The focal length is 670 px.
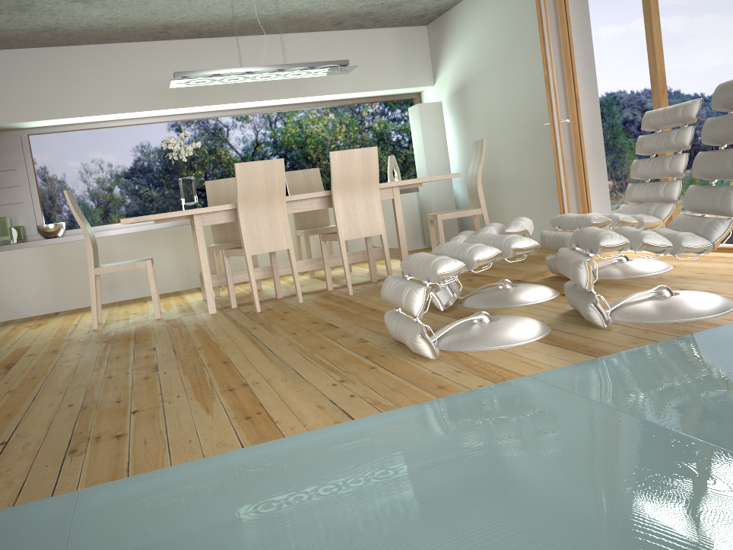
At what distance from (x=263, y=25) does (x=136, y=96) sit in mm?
1408

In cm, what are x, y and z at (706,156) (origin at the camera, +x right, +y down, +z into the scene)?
(152, -53, 298)

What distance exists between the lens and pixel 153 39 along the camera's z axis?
6454mm

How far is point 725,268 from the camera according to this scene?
378 cm

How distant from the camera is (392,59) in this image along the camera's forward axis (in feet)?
24.0

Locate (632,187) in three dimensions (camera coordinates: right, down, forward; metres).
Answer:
(1.70, -0.56, 4.28)

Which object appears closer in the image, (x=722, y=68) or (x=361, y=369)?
(x=361, y=369)

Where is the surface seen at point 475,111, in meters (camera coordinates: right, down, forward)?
(1.10, -1.65, 6.73)

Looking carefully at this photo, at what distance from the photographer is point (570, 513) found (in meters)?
1.37

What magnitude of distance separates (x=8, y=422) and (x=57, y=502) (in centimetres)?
106

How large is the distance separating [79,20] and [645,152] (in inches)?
180

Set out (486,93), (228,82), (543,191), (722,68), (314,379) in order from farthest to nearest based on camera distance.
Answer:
(486,93), (543,191), (228,82), (722,68), (314,379)

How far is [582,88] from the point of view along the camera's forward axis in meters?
5.57

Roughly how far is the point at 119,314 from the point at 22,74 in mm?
2522

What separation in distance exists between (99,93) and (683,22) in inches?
199

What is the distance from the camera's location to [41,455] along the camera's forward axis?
2.22 meters

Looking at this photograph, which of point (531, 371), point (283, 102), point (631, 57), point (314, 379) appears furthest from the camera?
point (631, 57)

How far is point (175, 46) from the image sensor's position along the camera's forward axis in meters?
6.56

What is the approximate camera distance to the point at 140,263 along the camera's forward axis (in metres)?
4.92

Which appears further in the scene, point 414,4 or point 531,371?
point 414,4

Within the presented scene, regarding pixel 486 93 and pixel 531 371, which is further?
pixel 486 93

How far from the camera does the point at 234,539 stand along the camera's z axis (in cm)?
147

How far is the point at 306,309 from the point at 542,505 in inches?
122
